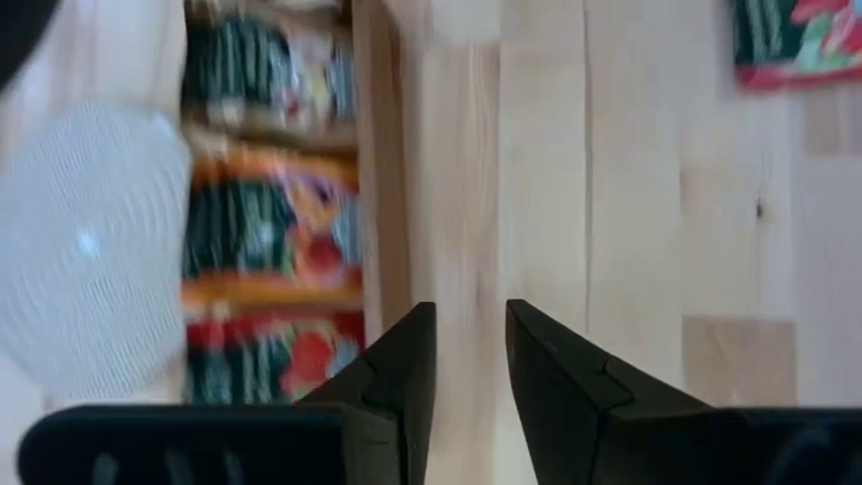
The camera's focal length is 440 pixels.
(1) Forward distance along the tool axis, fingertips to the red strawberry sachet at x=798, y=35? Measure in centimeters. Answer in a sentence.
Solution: Ignoring sideways offset, the red strawberry sachet at x=798, y=35 is ahead of the fingertips along the approach axis by 12 cm.
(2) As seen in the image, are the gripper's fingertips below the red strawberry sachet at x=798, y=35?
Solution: Yes.
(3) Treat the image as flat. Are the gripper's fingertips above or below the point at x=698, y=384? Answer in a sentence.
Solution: In the image, the gripper's fingertips are above the point at x=698, y=384.
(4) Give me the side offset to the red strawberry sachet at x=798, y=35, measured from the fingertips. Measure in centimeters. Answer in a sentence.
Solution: The lateral move that lines the hand up with the red strawberry sachet at x=798, y=35 is 16 cm right.
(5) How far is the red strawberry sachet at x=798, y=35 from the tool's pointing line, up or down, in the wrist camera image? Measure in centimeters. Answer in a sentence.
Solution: The up/down move of the end effector in its own frame that lines it up with the red strawberry sachet at x=798, y=35 is 8 cm up.
